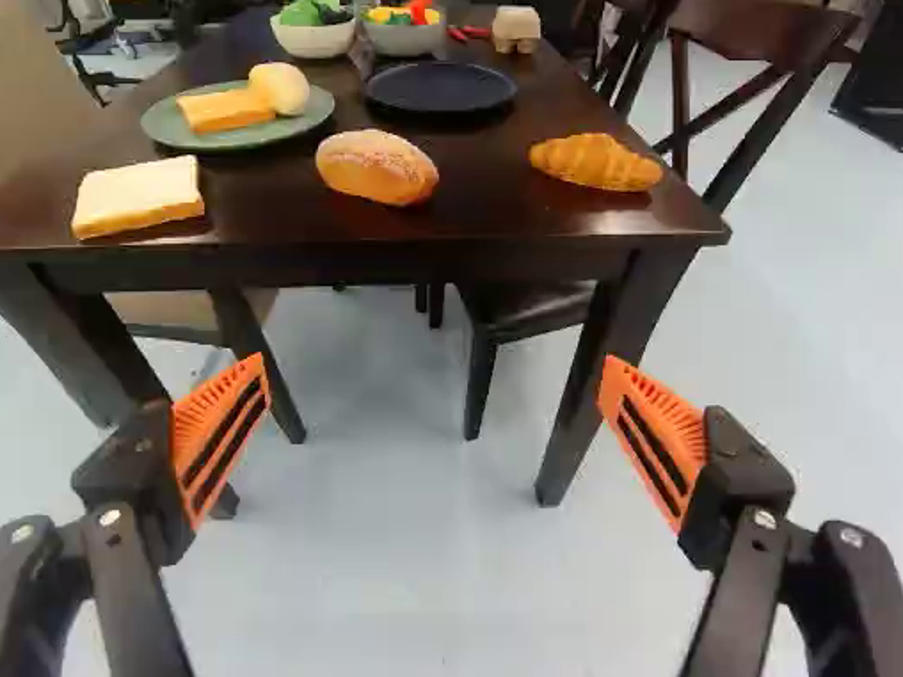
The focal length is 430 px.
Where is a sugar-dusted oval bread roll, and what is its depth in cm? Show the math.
Location: (377, 167)
Edges: (317, 151), (438, 180)
Apparent span = √((438 − 317)² + (180 − 151)²) = 124 px
True span ≈ 12.7 cm
Distance = focal length × true span ÷ apparent span = 430 × 12.7 ÷ 124 = 44.0 cm
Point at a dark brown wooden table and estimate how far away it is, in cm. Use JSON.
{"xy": [276, 231], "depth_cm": 40.2}
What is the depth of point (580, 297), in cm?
78.5
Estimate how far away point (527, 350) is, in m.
1.139
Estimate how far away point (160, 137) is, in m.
0.516
